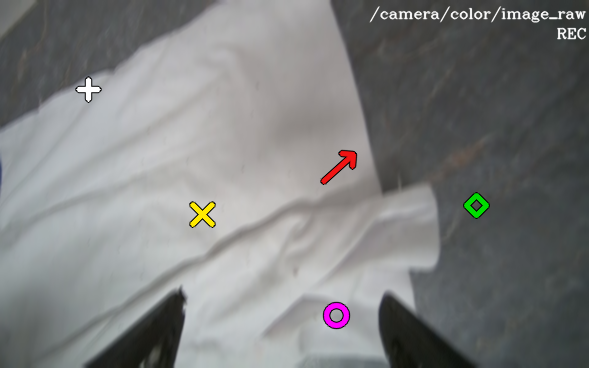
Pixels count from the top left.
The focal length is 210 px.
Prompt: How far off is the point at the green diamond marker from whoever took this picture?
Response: Depth: 15.5 cm.

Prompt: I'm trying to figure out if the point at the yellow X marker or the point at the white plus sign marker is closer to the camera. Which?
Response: It's the point at the yellow X marker.

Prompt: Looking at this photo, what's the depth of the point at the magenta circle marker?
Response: The camera is 17.8 cm from the point at the magenta circle marker.

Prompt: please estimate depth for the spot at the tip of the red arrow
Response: Roughly 17.4 cm from the viewpoint.

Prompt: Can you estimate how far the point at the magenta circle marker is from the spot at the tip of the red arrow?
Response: Roughly 13.1 cm in a straight line.

